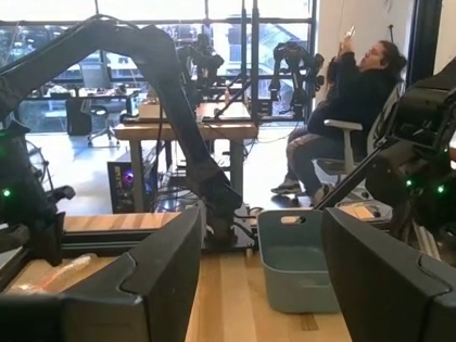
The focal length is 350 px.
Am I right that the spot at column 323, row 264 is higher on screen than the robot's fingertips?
no
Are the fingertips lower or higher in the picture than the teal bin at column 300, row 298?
higher
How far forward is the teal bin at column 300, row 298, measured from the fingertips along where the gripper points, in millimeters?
approx. 304 millimeters
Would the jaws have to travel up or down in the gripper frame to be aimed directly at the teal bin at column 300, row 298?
down
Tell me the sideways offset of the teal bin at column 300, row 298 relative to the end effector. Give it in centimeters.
8.0 centimeters to the right
